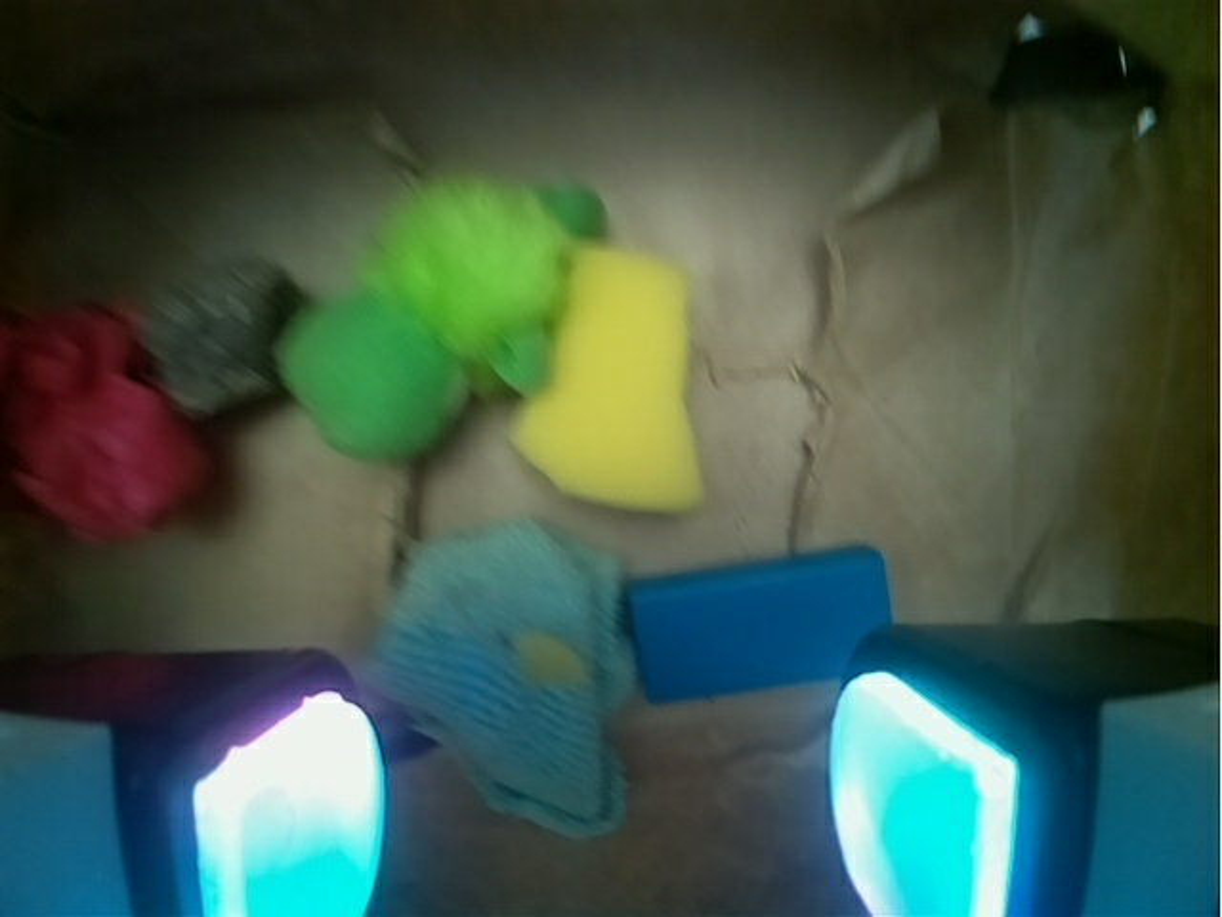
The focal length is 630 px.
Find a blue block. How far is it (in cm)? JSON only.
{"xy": [760, 623], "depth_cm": 14.9}
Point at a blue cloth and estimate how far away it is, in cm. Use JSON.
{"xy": [510, 669], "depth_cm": 12.1}
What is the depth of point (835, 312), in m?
0.15
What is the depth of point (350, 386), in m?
0.11
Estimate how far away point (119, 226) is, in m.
0.15
